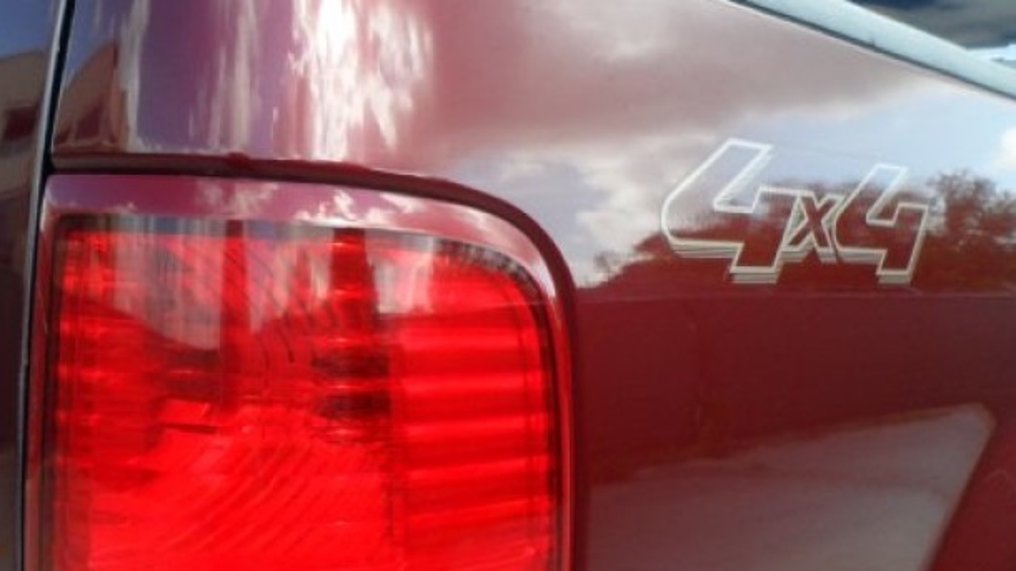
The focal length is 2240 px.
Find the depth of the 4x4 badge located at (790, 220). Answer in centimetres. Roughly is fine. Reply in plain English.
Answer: The camera's distance to the 4x4 badge located at (790, 220) comes out to 139 centimetres.
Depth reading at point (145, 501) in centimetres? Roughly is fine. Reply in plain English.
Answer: Along the camera's viewing axis, point (145, 501) is 119 centimetres out.
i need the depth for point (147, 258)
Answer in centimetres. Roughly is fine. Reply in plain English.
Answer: From where the picture was taken, point (147, 258) is about 117 centimetres away.
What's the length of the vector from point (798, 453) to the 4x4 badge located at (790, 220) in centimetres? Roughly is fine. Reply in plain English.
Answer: distance from point (798, 453) to the 4x4 badge located at (790, 220) is roughly 15 centimetres
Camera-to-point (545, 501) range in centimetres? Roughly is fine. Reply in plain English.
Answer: Point (545, 501) is at a depth of 126 centimetres.
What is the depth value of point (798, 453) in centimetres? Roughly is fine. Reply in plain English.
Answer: The camera sees point (798, 453) at a depth of 144 centimetres.
